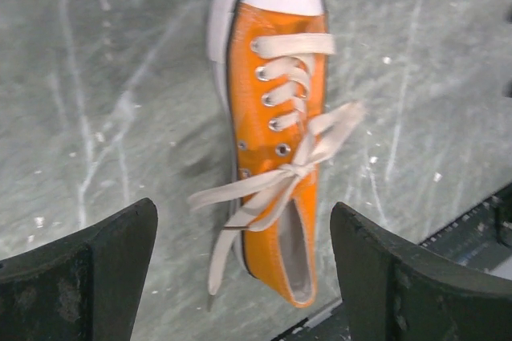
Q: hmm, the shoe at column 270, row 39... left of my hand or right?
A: Right.
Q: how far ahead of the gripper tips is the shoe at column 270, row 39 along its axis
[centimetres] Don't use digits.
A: Eleven centimetres.
